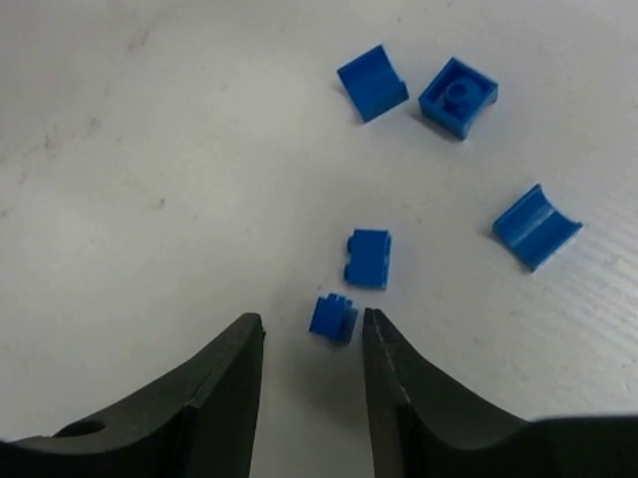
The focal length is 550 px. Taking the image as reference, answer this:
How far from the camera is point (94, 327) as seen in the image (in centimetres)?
17.9

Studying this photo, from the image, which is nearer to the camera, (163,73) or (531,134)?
(531,134)

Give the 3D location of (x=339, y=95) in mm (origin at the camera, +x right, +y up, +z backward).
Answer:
(7, 45, -171)

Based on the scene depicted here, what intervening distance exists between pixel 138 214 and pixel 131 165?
0.059ft

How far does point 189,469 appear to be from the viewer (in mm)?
69

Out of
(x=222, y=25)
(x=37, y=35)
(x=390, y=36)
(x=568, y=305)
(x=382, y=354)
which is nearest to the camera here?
(x=382, y=354)

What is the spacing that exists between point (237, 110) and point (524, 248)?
0.329ft

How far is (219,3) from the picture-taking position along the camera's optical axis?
19.3cm

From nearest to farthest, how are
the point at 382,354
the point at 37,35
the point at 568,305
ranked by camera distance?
the point at 382,354, the point at 568,305, the point at 37,35

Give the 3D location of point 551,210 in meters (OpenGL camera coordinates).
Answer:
(0.060, 0.007, -0.140)

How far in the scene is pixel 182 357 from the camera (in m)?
0.168

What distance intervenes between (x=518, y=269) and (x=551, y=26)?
72 mm

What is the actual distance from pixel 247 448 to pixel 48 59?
17.5 centimetres

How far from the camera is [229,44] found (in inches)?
7.39

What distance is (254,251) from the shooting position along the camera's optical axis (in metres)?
0.168

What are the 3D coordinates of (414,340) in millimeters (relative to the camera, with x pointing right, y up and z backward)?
(26, -28, -148)

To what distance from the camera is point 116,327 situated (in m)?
0.177

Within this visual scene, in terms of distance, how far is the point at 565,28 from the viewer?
154 millimetres

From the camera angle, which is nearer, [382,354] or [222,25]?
[382,354]

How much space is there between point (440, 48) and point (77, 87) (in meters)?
0.132

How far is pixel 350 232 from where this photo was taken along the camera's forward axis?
16.0 cm

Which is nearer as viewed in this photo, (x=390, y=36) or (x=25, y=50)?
(x=390, y=36)

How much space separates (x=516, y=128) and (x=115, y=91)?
13.8cm
